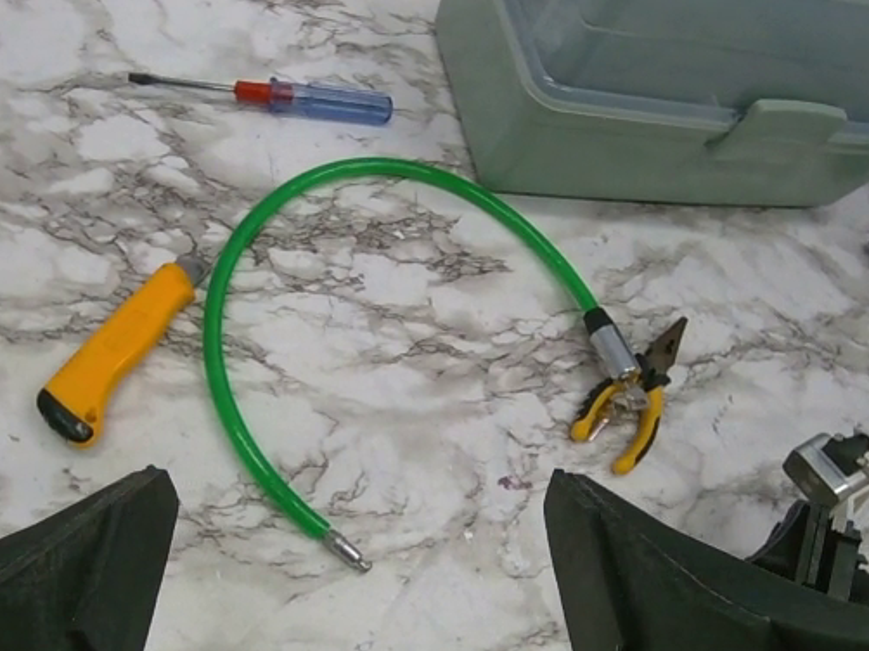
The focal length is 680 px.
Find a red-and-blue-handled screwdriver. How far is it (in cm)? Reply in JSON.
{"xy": [298, 99], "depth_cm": 50.5}
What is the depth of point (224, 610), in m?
0.370
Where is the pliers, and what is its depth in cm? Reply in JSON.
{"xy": [639, 390], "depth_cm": 48.4}
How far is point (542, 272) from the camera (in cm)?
53.0
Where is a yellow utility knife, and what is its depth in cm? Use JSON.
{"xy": [75, 399], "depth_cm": 36.4}
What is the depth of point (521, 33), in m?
0.444
